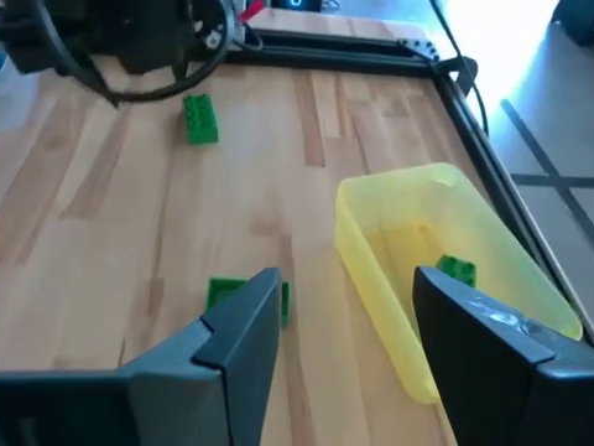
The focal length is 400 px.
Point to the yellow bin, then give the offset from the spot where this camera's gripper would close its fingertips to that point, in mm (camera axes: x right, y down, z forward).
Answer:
(404, 238), offset (90, -2, 287)

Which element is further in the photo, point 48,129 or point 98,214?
point 48,129

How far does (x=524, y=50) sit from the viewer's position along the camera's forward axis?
2.667 m

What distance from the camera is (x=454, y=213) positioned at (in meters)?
0.379

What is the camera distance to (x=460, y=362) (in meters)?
0.078

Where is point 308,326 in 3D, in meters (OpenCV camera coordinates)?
(0.010, 0.084, 0.328)

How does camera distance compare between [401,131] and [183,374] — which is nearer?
[183,374]

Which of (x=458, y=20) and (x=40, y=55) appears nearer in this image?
(x=40, y=55)

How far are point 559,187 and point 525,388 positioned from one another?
2098 millimetres

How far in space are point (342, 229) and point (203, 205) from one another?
14.2cm

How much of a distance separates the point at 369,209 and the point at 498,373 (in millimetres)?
314

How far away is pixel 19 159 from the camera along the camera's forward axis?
1.363ft

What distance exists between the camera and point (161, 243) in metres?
0.366

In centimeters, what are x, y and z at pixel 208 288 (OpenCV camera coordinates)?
(-6.8, 5.0, 31.6)

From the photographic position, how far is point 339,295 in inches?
13.70

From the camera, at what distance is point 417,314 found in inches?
4.03

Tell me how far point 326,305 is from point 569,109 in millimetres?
2557

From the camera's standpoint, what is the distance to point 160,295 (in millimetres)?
334
